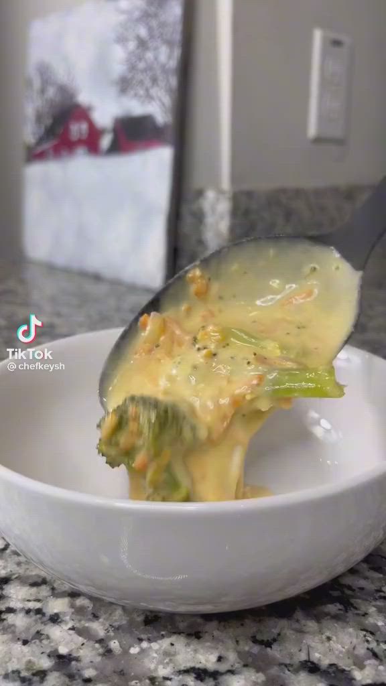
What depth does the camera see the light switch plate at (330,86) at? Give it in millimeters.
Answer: 1040 mm
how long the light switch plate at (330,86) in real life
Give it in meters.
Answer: 0.112 m
